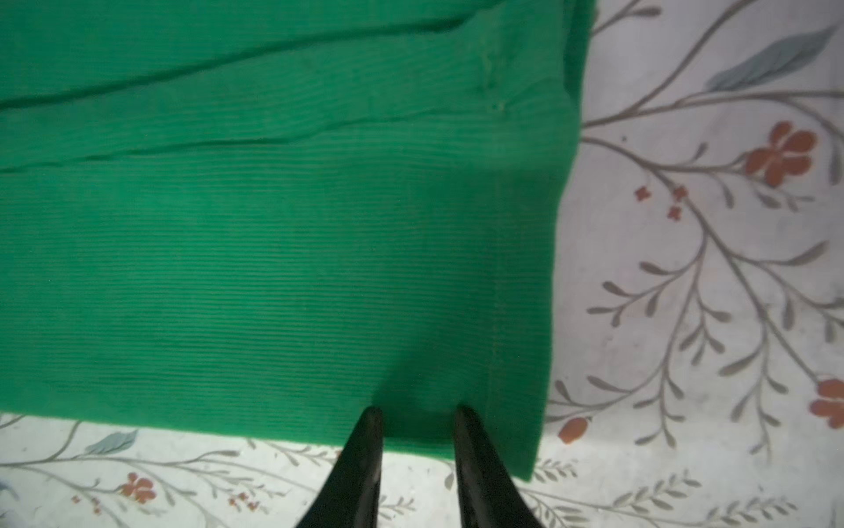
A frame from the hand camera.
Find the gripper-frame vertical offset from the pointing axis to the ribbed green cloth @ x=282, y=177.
0.069 metres up

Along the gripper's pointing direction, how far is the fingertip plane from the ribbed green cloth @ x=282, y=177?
0.020 metres

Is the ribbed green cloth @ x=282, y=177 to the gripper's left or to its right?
Left

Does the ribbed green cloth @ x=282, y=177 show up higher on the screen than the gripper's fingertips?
Yes

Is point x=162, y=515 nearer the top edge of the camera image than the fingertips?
No

